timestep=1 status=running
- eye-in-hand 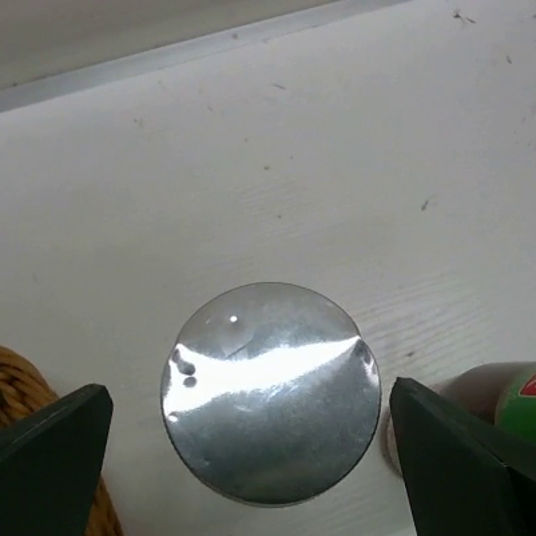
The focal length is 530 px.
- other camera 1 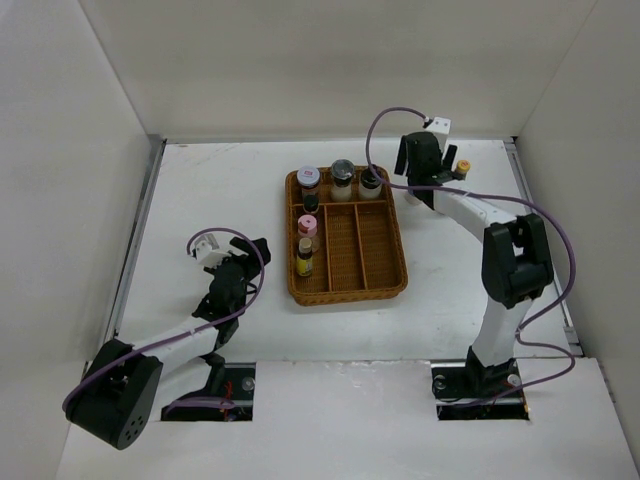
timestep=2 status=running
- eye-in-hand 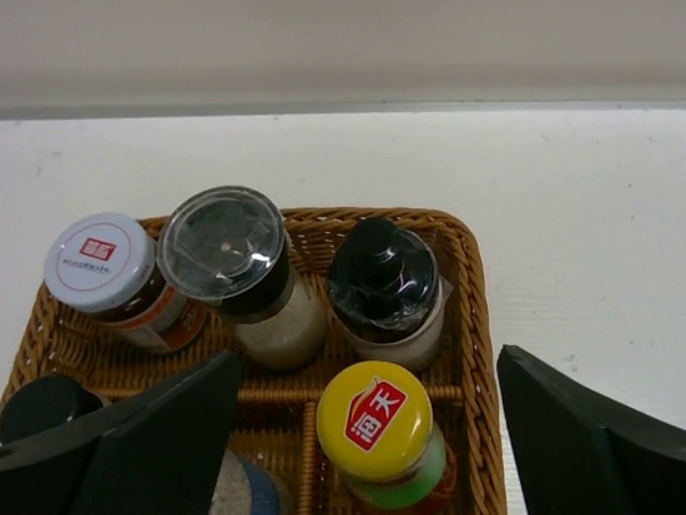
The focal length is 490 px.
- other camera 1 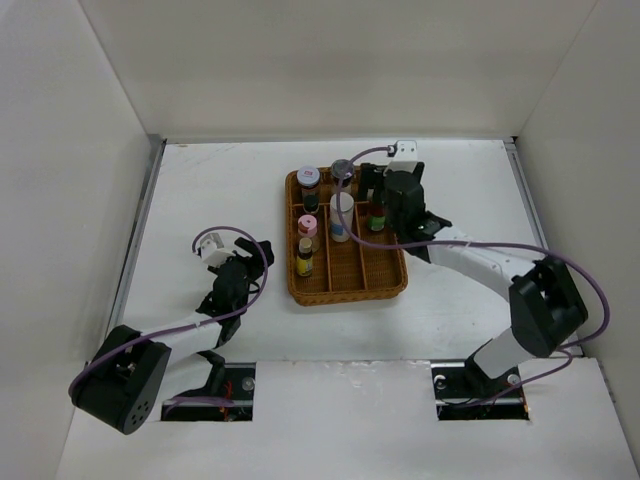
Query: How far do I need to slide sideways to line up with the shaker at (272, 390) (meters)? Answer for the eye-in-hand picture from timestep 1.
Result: Right: 0.006 m
